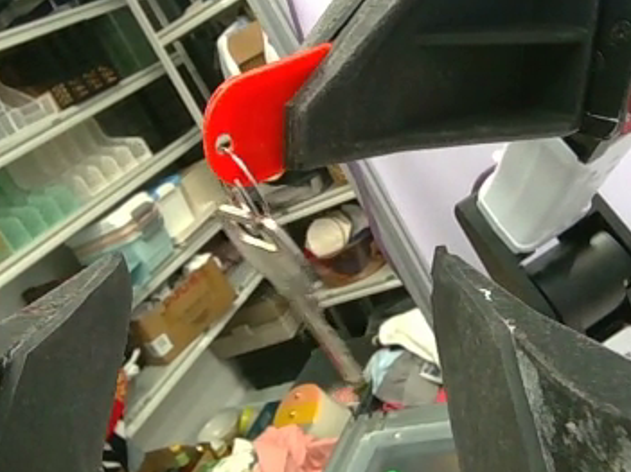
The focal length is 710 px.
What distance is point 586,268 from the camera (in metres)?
0.486

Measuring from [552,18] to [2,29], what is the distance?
8.646ft

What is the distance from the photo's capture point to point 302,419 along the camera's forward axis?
241.2 centimetres

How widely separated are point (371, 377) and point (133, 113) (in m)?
1.432

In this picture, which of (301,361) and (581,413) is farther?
(301,361)

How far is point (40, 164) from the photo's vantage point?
242.8 cm

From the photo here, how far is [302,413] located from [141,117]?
138.4 centimetres

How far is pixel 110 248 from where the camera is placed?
7.898ft

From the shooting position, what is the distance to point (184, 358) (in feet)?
8.120

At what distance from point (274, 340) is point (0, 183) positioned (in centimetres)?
128.8

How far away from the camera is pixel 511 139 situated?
0.559ft

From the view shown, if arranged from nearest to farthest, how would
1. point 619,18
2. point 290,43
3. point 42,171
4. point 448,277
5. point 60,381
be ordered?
point 60,381, point 448,277, point 619,18, point 290,43, point 42,171

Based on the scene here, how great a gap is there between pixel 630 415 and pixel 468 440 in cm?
5.4

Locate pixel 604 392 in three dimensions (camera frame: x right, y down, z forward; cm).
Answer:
(3.2, 1.7, 7.9)

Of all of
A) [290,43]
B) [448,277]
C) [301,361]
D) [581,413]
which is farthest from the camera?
[301,361]

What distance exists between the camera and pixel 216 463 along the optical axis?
2.276m

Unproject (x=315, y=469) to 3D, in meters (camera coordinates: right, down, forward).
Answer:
(-0.001, 0.704, 2.201)

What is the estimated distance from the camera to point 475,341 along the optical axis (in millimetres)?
112

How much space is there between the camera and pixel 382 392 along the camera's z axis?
2.432 metres

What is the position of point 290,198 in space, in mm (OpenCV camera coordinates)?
(-96, -147, 2700)

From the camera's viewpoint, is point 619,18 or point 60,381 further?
point 619,18

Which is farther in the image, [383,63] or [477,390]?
[383,63]

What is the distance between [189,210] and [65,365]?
2.670 m
